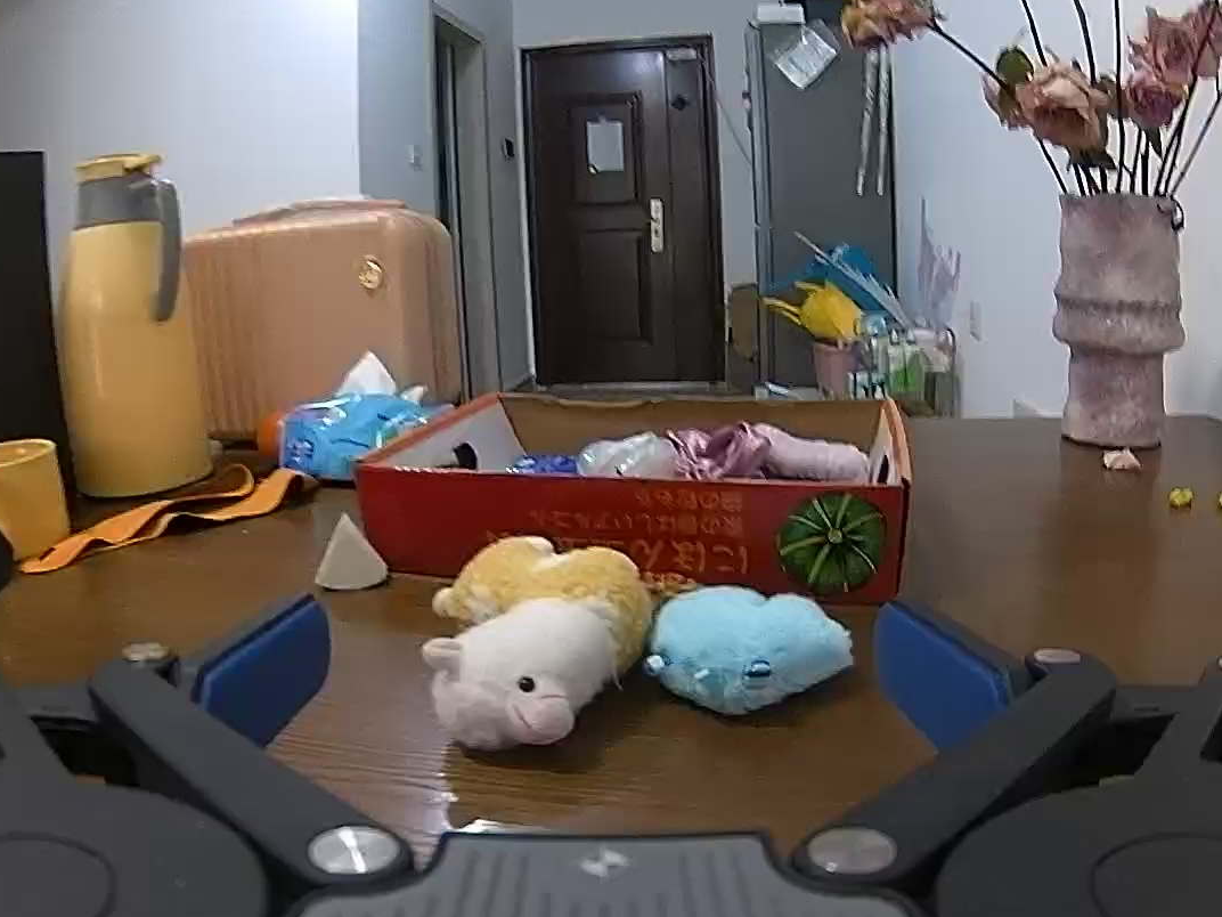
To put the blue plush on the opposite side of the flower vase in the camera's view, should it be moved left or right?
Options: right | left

right

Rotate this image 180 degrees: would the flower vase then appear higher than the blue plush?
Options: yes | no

no

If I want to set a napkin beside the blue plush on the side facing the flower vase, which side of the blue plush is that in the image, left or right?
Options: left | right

right

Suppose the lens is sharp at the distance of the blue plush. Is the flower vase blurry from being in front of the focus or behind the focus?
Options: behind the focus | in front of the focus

behind the focus

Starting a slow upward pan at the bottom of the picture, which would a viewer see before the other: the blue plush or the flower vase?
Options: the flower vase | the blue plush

the blue plush

